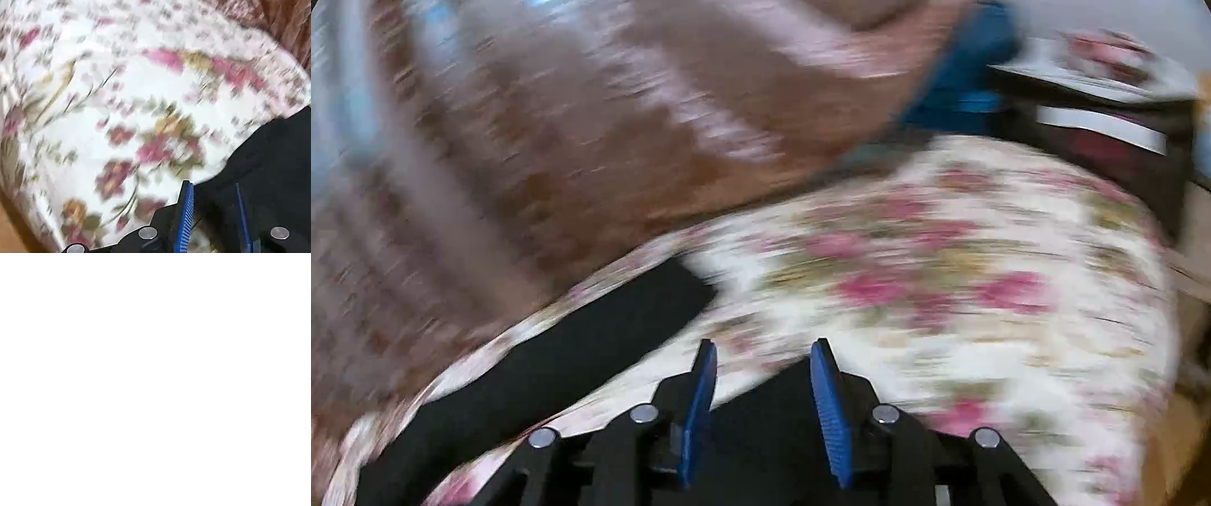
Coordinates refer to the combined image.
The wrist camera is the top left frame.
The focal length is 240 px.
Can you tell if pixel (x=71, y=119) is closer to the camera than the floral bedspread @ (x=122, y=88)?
yes
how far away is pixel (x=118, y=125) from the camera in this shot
17.4 cm
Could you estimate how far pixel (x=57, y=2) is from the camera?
26.8 cm
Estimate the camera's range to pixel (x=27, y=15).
23.3 cm
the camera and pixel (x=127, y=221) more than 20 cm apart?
no
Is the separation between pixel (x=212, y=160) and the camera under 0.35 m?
yes
